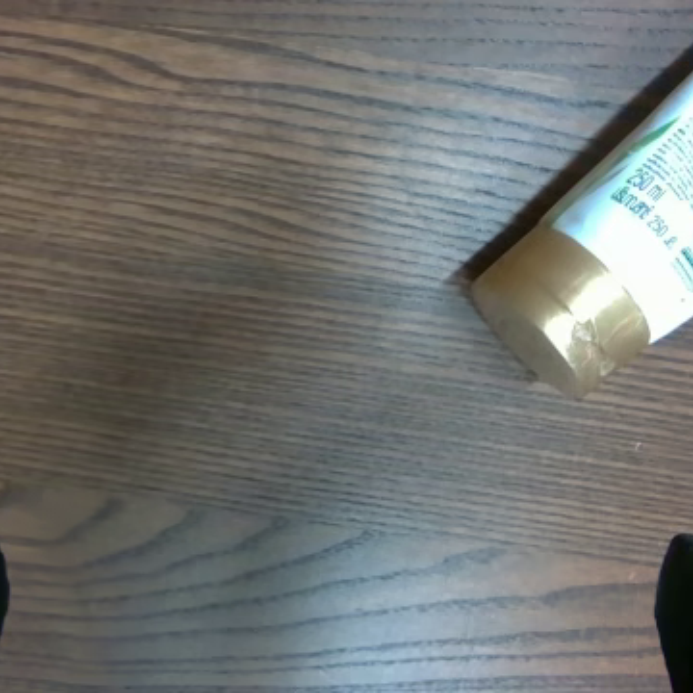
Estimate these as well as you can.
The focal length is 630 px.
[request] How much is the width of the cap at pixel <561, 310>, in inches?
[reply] 1.7 inches.
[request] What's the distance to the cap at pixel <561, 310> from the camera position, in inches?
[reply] 6.7 inches.
